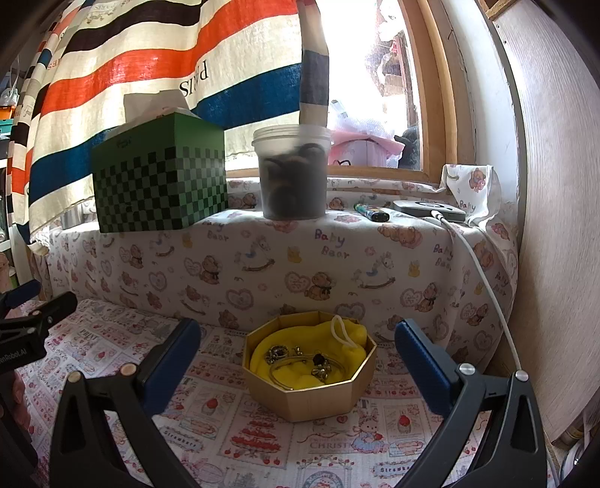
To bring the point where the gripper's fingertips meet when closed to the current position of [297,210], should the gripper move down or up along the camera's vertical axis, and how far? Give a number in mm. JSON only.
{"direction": "up", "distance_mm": 84}

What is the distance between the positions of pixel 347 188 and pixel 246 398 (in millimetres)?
296

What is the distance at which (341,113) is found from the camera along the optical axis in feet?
1.226

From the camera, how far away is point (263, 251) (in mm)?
249

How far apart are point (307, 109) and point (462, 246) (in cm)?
22.5

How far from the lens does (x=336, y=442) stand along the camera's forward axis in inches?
5.18

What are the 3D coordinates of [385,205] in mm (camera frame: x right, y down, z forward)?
(126, -69, 313)

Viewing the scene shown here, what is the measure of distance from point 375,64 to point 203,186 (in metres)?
0.433

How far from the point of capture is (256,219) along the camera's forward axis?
24.8 centimetres

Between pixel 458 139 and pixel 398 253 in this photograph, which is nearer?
pixel 398 253

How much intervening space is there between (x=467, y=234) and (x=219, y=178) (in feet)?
1.097

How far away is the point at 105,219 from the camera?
0.786 ft

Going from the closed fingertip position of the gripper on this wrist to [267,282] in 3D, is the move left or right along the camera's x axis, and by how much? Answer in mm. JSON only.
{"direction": "left", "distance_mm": 36}

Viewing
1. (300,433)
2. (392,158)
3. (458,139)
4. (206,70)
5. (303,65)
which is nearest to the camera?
(300,433)

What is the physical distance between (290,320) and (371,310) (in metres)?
0.095

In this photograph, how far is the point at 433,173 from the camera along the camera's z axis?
33.6cm

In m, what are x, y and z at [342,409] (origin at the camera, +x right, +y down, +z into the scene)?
(0.036, 0.128, 0.154)

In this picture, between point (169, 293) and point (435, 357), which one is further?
point (169, 293)

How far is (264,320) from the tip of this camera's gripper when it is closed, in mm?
160

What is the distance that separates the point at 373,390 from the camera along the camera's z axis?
186 mm

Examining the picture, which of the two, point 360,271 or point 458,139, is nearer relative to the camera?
point 360,271

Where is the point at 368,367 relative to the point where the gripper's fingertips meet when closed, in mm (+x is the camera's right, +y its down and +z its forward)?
(58, 61, 44)

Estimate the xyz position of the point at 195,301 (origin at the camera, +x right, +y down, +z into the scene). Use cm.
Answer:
(-13.9, 6.5, 28.5)

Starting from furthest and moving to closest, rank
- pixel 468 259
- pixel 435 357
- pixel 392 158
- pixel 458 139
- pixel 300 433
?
1. pixel 392 158
2. pixel 458 139
3. pixel 468 259
4. pixel 300 433
5. pixel 435 357

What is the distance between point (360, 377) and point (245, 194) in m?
0.294

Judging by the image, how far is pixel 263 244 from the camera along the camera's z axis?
246 millimetres

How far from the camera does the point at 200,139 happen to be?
24.4 cm
